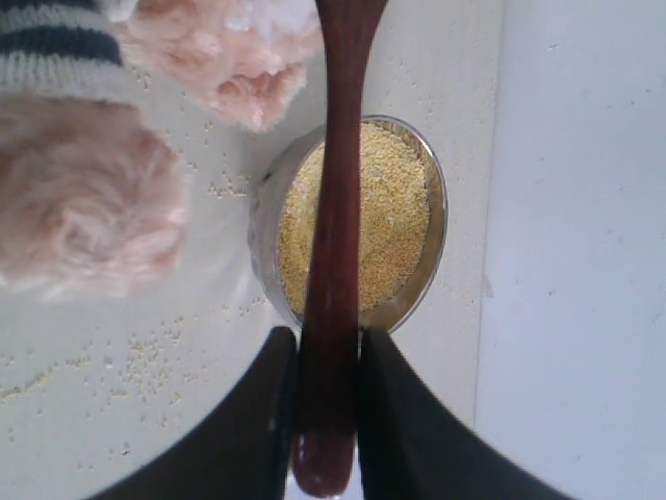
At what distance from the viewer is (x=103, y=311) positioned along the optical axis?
0.274m

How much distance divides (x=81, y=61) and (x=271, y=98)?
8.7 cm

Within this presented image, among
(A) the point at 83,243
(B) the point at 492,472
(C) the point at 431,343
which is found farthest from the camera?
(C) the point at 431,343

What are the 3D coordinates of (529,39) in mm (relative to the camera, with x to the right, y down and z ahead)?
(168, -159, 437)

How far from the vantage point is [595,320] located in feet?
1.406

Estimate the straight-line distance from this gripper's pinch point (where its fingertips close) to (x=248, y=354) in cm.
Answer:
23.2

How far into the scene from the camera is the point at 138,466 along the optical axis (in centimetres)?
30.4

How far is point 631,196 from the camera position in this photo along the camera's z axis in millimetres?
391

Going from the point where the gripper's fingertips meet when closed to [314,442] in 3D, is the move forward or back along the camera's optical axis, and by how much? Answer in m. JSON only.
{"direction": "back", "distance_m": 0.019}

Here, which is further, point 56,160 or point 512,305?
point 512,305

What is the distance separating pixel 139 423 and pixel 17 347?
0.277ft

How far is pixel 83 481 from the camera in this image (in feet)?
0.930

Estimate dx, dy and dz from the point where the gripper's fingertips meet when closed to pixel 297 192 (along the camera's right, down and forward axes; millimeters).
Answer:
(-18, -52, 160)

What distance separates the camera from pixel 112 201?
10.5 cm

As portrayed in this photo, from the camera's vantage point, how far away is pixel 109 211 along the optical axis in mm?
105

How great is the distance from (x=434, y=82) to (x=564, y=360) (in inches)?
10.55

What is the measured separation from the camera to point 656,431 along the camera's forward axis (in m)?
0.404

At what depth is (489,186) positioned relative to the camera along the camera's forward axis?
1.600 ft

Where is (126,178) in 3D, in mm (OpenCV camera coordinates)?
(-43, -10, 107)

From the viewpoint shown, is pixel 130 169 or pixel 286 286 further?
pixel 286 286

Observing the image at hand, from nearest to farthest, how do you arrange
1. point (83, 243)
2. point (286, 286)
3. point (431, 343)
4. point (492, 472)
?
point (492, 472)
point (83, 243)
point (286, 286)
point (431, 343)

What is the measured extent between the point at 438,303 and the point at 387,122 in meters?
0.221

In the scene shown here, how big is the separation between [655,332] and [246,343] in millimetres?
307

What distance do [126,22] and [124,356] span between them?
19.5 centimetres

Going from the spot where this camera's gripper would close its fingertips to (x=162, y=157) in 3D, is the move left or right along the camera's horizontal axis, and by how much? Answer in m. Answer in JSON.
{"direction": "left", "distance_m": 0.037}

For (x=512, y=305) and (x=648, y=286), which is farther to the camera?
(x=512, y=305)

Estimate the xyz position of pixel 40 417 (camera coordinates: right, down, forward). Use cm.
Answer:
(-14.7, 9.6, 26.3)
